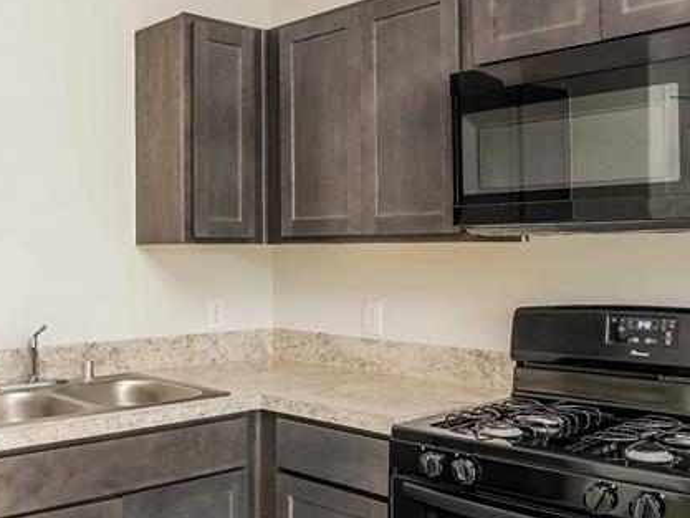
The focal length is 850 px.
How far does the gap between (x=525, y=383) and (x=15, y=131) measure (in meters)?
1.84

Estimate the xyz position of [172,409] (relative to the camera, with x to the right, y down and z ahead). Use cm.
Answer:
(-51, 45, 246)

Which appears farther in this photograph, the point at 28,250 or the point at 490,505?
the point at 28,250

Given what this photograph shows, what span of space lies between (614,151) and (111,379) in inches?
70.4

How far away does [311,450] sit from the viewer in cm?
255

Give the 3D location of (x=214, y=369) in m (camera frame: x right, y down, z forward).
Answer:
(-0.51, 0.43, 3.22)

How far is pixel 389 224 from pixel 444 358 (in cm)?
57

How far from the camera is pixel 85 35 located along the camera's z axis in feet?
9.77

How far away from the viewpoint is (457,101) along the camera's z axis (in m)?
2.47

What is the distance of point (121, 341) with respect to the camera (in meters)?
3.06

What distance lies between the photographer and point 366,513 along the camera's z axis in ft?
7.90

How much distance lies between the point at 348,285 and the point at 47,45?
1.43 m

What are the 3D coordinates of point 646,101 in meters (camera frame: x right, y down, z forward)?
(0.68, -0.37, 2.11)

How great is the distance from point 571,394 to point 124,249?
1.61 m

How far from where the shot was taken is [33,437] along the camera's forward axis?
2.11m

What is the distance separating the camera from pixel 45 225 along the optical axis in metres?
2.85

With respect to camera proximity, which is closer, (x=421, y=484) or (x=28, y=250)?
(x=421, y=484)

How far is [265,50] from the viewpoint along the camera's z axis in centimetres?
310

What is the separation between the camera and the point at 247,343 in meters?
3.51

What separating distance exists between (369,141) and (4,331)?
137cm
